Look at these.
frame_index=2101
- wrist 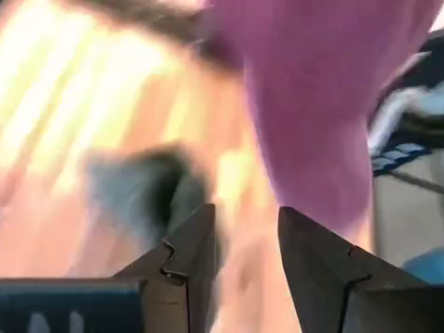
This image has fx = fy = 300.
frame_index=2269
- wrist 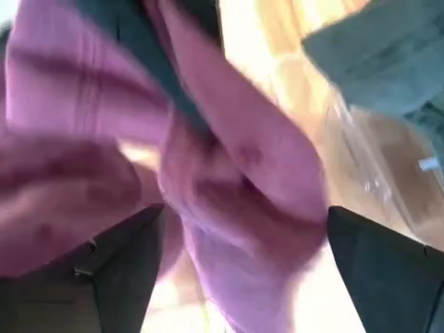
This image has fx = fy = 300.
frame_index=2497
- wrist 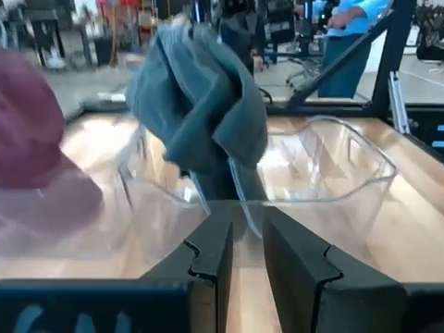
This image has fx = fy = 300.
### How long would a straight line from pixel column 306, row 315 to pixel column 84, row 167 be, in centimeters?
48.2

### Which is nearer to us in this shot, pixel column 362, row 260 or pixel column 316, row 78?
pixel column 362, row 260

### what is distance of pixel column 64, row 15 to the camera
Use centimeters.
412.3

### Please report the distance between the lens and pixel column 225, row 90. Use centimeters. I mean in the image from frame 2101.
60.4

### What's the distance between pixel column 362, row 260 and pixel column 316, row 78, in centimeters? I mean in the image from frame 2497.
52.8

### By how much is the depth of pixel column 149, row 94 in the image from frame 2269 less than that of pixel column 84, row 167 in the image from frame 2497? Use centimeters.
36.9

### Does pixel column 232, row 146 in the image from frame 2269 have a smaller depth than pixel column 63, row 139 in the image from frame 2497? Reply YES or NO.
YES

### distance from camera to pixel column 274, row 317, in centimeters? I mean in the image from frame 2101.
44.5

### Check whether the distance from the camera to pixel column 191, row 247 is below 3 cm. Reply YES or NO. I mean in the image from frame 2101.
NO

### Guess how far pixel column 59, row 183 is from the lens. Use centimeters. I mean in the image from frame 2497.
34.7

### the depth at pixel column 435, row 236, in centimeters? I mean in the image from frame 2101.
199.6

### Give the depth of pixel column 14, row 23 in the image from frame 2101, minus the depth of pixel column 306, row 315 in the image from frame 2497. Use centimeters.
43.1

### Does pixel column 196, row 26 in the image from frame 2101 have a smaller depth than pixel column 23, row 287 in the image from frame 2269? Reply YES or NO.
NO

